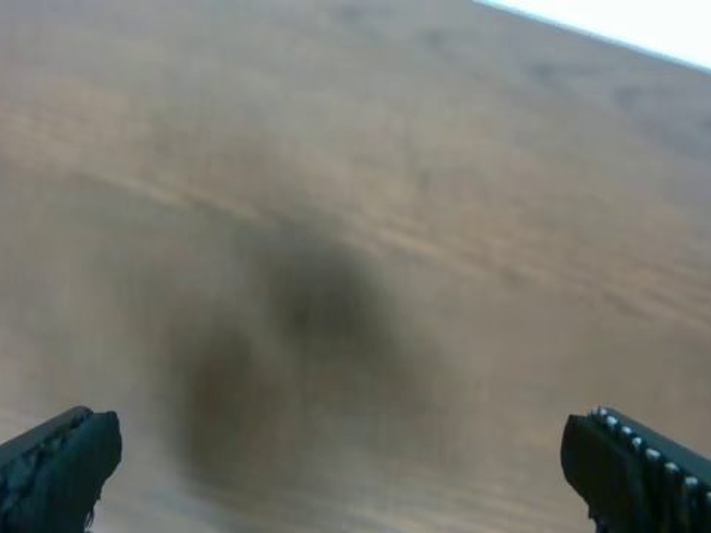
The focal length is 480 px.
Point (150,104) — depth? Report lengths in mm. A rough figure will do.
About 350 millimeters

Point (296,311) — depth? Report lengths in mm. A rough figure will do.
About 298 millimeters

Point (101,339) — depth? Report lengths in mm. A rough figure will do.
About 263 millimeters

Point (117,310) — depth? Report lengths in mm. A rough figure will do.
About 273 millimeters

Point (585,119) — depth? Report lengths in mm. A rough figure will do.
About 460 millimeters

Point (240,375) — depth? Report lengths in mm. A rough figure will do.
About 272 millimeters

how far apart point (221,54) and point (117,310)
Report lengths in mm. A rough figure will do.
About 235 millimeters

